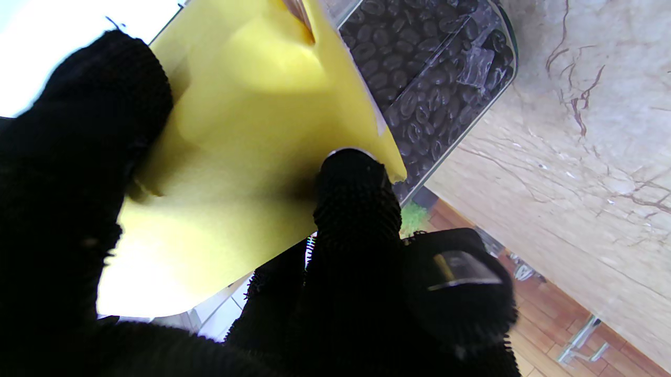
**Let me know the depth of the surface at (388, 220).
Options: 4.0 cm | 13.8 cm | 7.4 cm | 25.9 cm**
7.4 cm

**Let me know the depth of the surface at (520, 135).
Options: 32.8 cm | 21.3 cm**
21.3 cm

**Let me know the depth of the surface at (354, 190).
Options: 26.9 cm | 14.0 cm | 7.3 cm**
7.3 cm

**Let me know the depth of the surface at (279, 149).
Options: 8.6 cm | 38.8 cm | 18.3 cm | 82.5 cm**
8.6 cm

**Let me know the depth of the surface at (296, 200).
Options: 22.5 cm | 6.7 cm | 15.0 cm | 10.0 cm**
10.0 cm

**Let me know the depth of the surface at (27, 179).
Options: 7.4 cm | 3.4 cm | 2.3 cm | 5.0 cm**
5.0 cm

